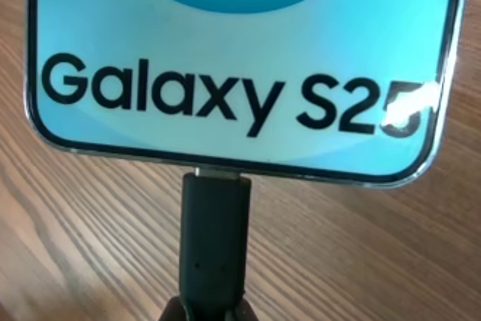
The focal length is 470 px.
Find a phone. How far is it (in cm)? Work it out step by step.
Location: (246, 10)
Opposite edges: (28, 37), (457, 37)
Apparent span = 457 - 28 = 429 px
Actual span ~ 6.9 cm
Depth = focal length * actual span / apparent span = 470 * 6.9 / 429 = 7.6 cm
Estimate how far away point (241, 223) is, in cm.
8.4
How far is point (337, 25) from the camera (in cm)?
7.2
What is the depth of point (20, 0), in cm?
50.5
